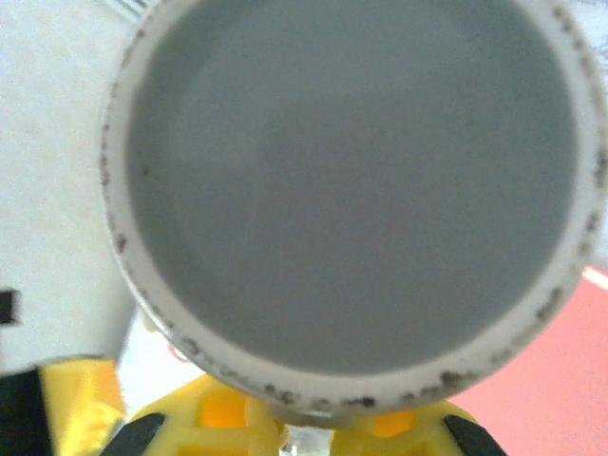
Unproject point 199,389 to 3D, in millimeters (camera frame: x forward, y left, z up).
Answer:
(72, 20, -30)

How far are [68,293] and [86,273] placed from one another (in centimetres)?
4.2

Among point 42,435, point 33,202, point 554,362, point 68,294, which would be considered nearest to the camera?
point 42,435

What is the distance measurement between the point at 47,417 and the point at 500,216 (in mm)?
253

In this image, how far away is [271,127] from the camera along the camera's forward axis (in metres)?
0.06

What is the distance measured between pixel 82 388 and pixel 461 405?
0.899 ft

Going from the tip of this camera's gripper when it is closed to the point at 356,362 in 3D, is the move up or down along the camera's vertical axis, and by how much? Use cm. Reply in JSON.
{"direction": "up", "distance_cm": 1.7}

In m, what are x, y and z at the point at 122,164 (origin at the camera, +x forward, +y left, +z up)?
(0.057, 0.028, 0.010)

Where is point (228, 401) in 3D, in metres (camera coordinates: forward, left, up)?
(0.070, 0.014, -0.032)

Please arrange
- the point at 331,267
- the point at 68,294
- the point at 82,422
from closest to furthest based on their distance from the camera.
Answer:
the point at 331,267 < the point at 82,422 < the point at 68,294

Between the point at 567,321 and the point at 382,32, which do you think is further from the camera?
the point at 567,321

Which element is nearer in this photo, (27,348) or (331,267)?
(331,267)

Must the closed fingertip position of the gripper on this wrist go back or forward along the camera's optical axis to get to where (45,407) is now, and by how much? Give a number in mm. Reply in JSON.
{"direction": "forward", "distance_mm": 116}

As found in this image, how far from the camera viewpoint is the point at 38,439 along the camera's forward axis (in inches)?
8.03

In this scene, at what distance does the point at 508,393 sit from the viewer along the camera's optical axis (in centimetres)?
28.4

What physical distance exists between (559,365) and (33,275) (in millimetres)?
686

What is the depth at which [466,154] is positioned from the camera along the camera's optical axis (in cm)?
5.5

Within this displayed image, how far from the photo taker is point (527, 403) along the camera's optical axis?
0.28 m

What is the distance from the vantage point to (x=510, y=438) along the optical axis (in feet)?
0.90

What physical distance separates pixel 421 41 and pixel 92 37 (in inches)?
28.98

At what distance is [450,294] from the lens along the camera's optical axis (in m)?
0.05

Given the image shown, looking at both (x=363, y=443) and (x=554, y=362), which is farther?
(x=554, y=362)

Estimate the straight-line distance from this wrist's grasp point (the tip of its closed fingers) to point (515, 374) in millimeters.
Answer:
262

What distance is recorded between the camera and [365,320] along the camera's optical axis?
0.177 feet

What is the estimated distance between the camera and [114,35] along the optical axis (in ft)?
2.11

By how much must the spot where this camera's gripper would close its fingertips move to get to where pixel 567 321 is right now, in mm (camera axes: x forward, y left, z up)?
(181, -194, -31)
